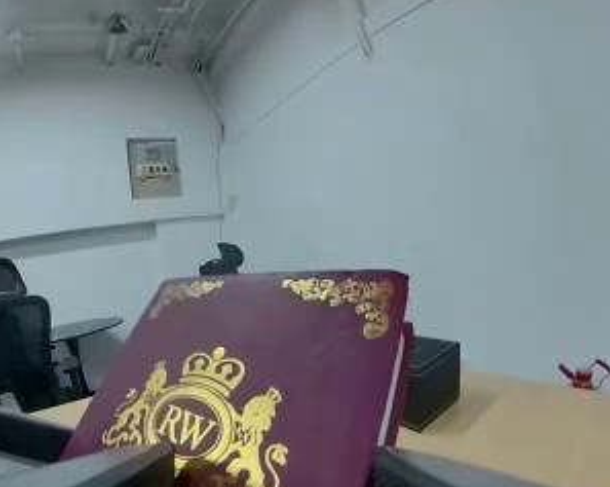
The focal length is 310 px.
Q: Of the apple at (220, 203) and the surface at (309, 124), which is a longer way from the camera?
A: no apple visible
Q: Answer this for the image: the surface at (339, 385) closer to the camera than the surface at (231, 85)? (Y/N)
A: Y
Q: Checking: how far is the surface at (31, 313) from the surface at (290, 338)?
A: 4.5 ft
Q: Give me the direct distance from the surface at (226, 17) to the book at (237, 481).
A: 10.9 ft
